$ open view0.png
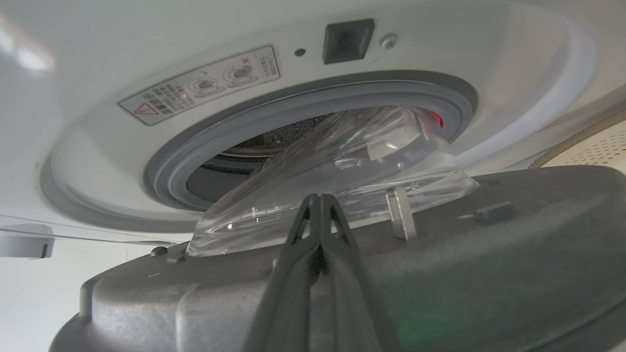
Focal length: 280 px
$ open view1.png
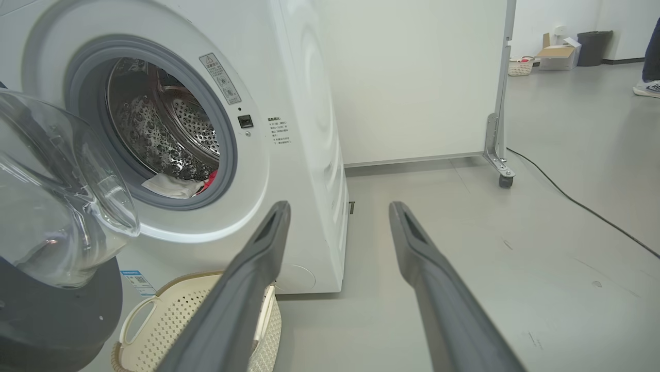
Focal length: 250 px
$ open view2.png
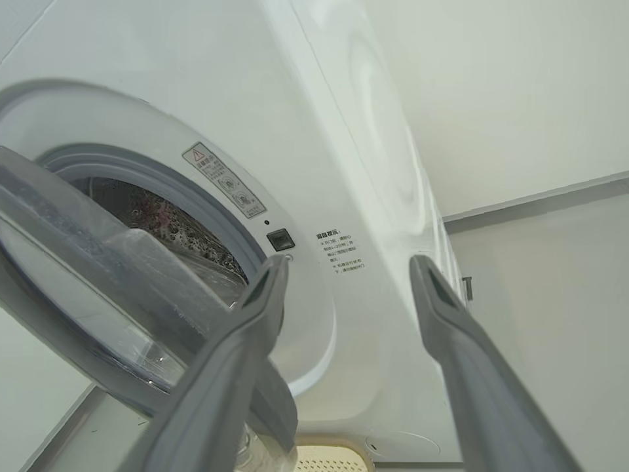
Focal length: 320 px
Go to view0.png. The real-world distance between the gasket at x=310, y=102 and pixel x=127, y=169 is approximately 5.5 inches.
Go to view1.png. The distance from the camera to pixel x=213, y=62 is 14.7 inches.
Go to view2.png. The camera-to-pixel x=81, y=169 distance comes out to 12.6 inches.
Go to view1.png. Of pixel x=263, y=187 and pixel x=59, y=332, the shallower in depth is pixel x=59, y=332.
